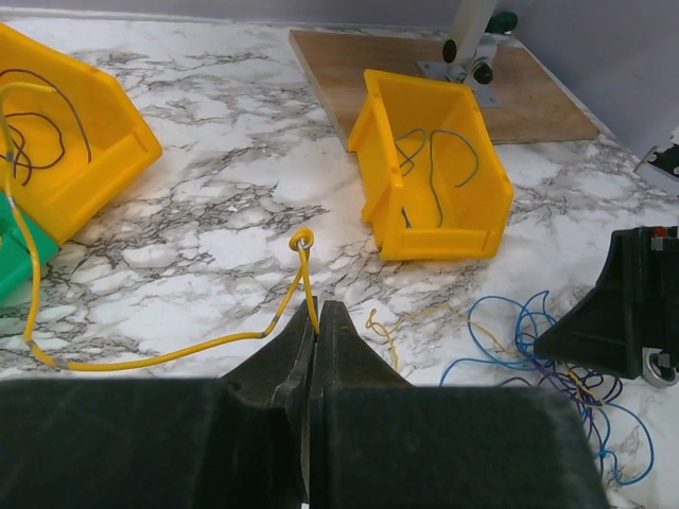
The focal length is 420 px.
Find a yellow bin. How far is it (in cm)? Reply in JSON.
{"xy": [439, 191], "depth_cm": 45.6}
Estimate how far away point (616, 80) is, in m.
0.681
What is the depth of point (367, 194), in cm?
41.6
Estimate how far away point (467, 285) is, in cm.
40.5
